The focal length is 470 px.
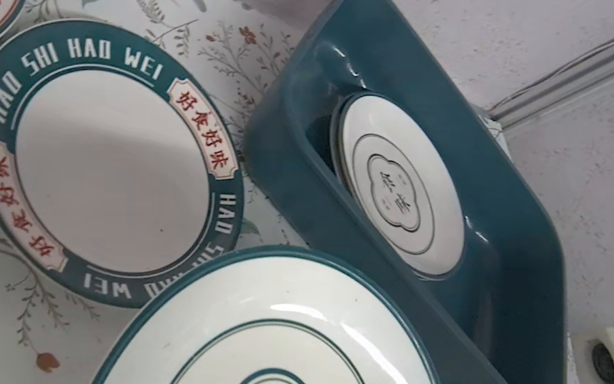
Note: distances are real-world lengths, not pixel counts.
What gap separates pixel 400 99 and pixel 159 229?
0.327 metres

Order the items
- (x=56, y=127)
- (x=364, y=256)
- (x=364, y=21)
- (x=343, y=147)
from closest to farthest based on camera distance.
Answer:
(x=56, y=127) → (x=364, y=256) → (x=343, y=147) → (x=364, y=21)

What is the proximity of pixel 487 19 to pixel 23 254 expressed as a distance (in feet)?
2.018

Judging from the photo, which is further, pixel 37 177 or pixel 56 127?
pixel 56 127

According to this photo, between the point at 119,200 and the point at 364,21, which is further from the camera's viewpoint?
the point at 364,21

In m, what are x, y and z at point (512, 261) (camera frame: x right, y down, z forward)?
(0.218, 0.076, 0.577)

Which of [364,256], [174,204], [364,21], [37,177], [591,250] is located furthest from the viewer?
[591,250]

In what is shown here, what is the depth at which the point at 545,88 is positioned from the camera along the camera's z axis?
812 mm

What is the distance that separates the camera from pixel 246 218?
35.4cm

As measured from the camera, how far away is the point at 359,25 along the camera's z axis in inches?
19.42

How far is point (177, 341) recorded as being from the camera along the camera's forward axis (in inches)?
6.19

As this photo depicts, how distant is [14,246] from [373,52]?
401 mm

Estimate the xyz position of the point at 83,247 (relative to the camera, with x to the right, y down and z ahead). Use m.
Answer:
(-0.128, 0.029, 0.244)

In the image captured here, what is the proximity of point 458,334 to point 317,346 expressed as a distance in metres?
0.193

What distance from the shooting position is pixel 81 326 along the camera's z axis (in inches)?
9.17

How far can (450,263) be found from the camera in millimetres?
487

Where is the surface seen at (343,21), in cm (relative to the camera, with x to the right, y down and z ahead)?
(2.8, -15.2, 48.1)

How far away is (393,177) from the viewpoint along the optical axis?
0.489 m

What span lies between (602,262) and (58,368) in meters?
0.750

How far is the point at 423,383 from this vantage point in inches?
8.49

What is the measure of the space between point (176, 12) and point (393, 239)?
0.266 m

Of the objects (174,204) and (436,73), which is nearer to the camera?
(174,204)

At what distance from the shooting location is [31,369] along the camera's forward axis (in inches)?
8.13
